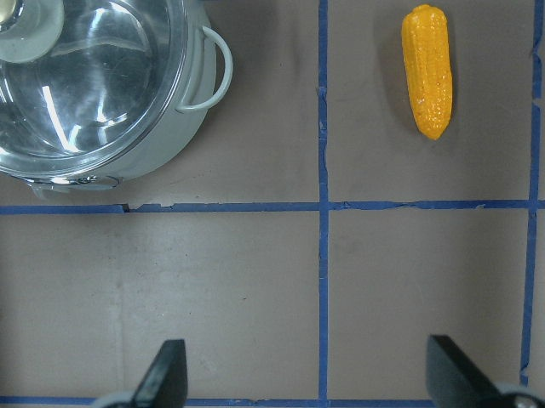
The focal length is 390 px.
> to point at the corn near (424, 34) how must the gripper move in left right and up down
right 14.0 cm, then up 20.9 cm
> How far from the tips of my gripper is the pot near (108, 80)?
34.7 cm
> What forward advance puts the fingertips level with the corn?
26.0 cm
